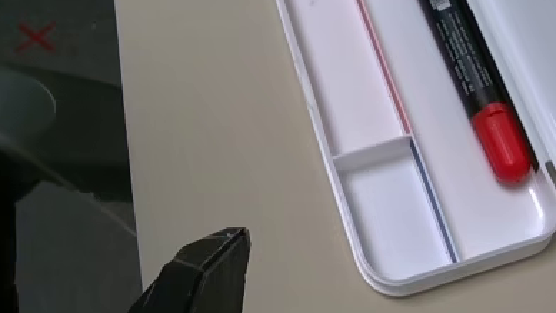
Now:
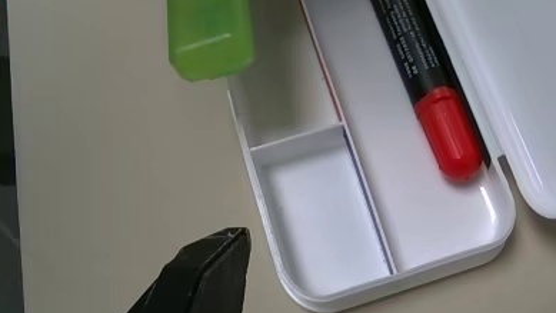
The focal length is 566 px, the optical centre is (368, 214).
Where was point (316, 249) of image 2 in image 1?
[389, 242]
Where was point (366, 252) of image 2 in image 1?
[431, 244]
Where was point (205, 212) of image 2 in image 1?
[293, 211]
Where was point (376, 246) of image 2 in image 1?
[440, 239]
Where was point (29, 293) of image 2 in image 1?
[149, 279]
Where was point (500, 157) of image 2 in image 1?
[547, 163]
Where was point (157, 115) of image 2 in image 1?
[250, 128]
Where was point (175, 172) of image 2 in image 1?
[266, 177]
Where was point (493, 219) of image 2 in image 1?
[541, 216]
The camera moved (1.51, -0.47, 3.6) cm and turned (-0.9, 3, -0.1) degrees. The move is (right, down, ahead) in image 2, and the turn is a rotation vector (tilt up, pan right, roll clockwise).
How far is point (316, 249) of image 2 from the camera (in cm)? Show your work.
In image 1: (389, 242)
Lens distortion: small
Without the rotation = (389, 242) rotated by (0.9, -3, 0.1) degrees = (359, 233)
Parallax in x = 359 − 316 = 43 px
Pixels from centre = 359 − 368 = -9 px
Depth = (focal length × move right − pixels from centre × move ahead) ÷ parallax = (566 × 1.51 − (-9) × 3.6) ÷ 43 = (854.66 − (-32.4)) ÷ 43 = 887.06 ÷ 43 = 20.6 cm
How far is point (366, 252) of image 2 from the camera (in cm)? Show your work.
In image 1: (431, 244)
Lens distortion: small
Without the rotation = (431, 244) rotated by (0.9, -3, 0.1) degrees = (401, 235)
Parallax in x = 401 − 366 = 35 px
Pixels from centre = 401 − 368 = 33 px
Depth = (focal length × move right − pixels from centre × move ahead) ÷ parallax = (566 × 1.51 − 33 × 3.6) ÷ 35 = (854.66 − 118.8) ÷ 35 = 735.86 ÷ 35 = 21.0 cm
